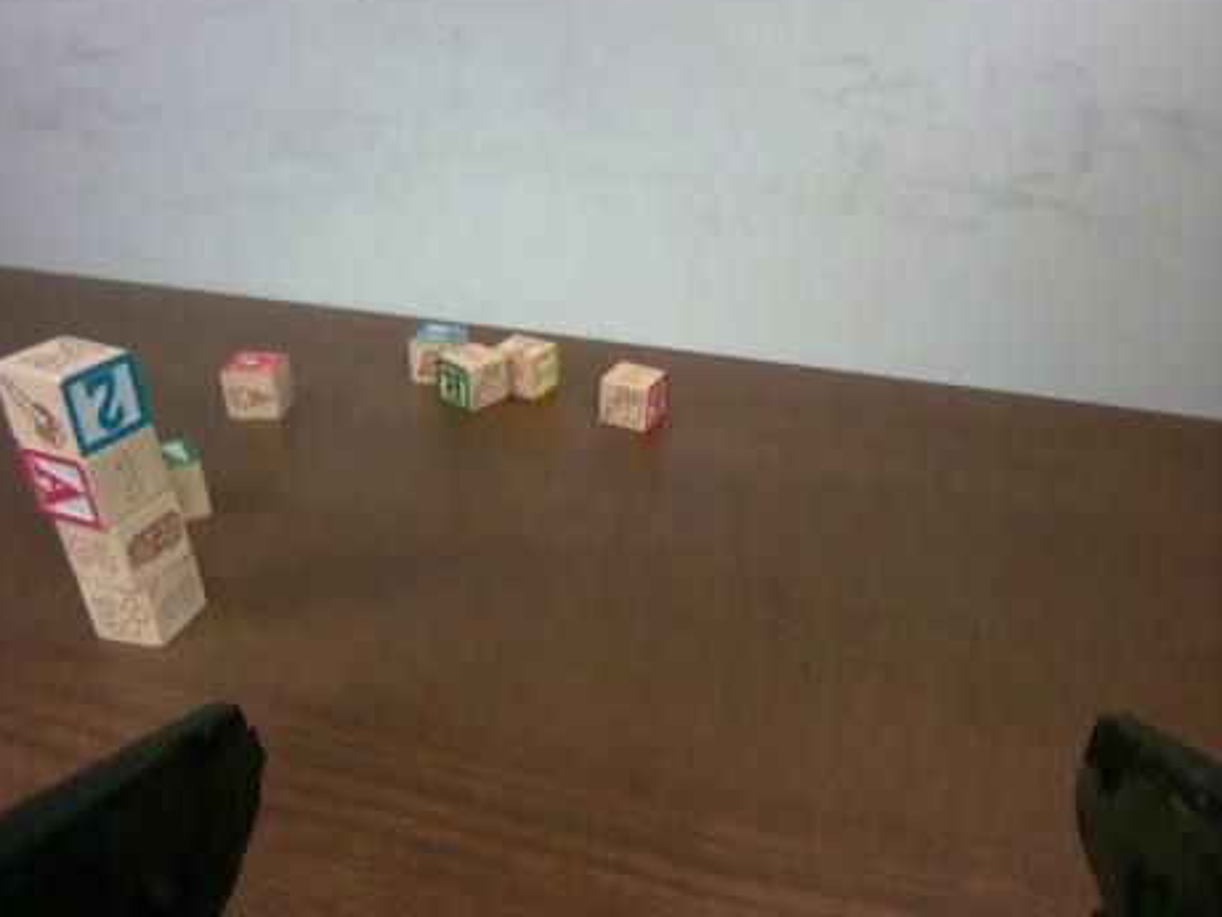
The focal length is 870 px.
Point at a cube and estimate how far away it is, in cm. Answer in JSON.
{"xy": [73, 394], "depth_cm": 28.3}
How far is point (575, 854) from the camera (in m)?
0.275
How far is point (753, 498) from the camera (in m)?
0.469
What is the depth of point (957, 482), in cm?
49.9
